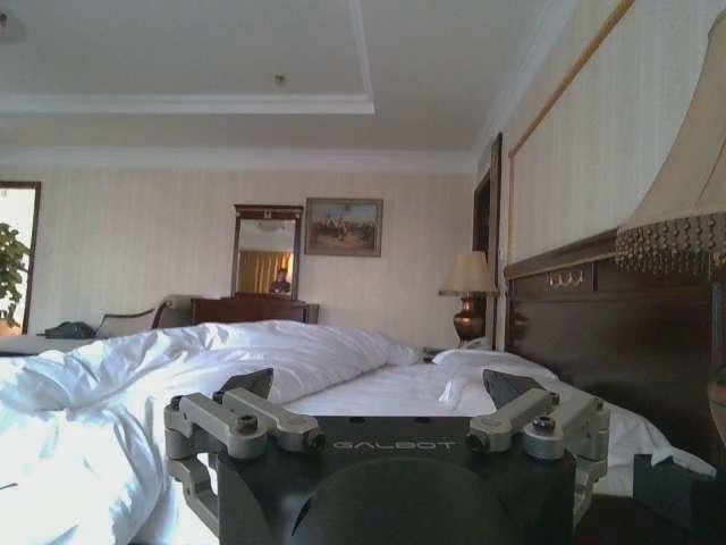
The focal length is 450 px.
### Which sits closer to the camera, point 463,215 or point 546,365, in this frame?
point 546,365

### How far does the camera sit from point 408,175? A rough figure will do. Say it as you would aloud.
four hundred sixty-one centimetres

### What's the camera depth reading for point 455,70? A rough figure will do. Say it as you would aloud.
three hundred one centimetres

